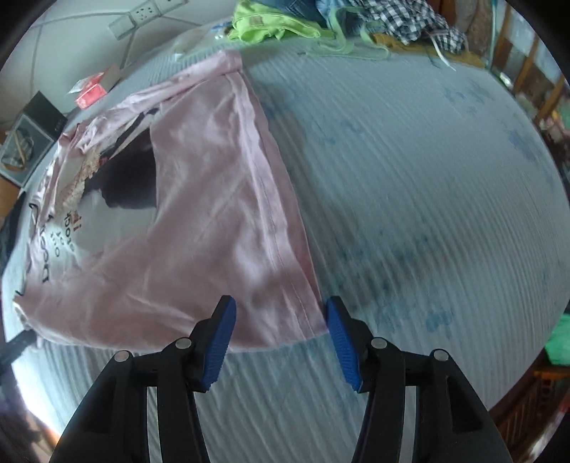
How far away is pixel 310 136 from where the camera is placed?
163 mm

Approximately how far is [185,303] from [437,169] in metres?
0.220

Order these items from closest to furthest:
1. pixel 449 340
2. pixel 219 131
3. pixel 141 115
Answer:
pixel 449 340, pixel 219 131, pixel 141 115

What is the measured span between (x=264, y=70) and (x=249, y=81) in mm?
29

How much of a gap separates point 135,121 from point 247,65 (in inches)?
6.49

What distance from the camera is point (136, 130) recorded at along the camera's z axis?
0.202 m

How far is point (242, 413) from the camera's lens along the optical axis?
4.21 inches

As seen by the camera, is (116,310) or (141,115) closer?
(116,310)

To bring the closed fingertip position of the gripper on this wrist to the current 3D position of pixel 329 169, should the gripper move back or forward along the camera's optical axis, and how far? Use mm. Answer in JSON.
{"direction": "forward", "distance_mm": 23}

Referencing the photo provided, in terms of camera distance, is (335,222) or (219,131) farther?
(219,131)

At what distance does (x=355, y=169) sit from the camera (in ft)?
0.489

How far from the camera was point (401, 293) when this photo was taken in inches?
4.71

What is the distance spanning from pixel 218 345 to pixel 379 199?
0.133 meters

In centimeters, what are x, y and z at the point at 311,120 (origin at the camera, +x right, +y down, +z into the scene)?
(2.7, -10.6, 16.9)

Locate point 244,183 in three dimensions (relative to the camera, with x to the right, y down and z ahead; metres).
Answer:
(-0.026, -0.042, 0.151)

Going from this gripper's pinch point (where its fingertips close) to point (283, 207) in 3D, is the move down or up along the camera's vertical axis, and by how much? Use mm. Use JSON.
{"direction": "up", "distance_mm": 59}

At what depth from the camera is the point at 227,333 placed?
96mm

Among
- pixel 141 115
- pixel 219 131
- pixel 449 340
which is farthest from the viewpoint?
pixel 141 115

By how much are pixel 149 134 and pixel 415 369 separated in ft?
0.939

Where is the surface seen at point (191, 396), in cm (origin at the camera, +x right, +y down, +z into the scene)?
(-2.8, 4.9, 5.3)

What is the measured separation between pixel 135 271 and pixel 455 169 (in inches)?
11.04

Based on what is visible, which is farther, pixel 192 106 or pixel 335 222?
pixel 192 106

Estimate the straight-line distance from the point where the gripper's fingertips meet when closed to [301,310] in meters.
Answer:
0.014

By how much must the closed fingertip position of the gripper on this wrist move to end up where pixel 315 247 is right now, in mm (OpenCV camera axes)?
(21, -33, 7)

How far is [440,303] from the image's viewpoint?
11.2 cm

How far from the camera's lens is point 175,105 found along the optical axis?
0.191 meters

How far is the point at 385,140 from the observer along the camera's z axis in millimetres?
154
